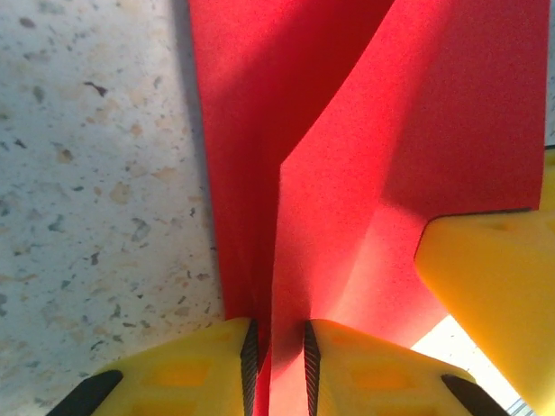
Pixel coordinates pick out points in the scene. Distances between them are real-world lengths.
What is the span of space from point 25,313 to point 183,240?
3.2 cm

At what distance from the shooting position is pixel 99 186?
6.4cm

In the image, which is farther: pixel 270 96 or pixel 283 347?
pixel 283 347

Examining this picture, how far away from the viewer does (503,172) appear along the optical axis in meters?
0.103

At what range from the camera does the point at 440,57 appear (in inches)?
3.52

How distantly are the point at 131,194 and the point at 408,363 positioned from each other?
0.202 ft

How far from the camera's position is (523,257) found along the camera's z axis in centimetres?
6.5

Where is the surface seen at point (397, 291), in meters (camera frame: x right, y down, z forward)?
(0.040, 0.027, 0.115)

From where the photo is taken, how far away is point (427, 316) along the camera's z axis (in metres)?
0.129

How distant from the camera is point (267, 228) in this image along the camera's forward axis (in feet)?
0.277

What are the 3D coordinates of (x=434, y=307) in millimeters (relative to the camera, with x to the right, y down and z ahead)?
(57, 36, 128)

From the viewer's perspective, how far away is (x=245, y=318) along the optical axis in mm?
86

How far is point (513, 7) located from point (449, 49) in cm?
2.3

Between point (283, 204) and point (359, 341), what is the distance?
0.113 feet

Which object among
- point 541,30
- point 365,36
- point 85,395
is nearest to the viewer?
point 85,395

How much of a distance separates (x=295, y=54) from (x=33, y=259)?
6.4cm

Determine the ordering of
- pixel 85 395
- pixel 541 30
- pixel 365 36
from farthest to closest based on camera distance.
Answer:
pixel 541 30, pixel 365 36, pixel 85 395

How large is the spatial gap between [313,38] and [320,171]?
1.16 inches

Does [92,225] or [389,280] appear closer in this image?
[92,225]

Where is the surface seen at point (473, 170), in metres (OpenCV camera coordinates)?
(0.058, -0.011, 0.102)

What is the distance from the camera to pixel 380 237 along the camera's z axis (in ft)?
0.340

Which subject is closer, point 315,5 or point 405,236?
point 315,5

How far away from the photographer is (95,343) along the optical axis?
0.249 feet
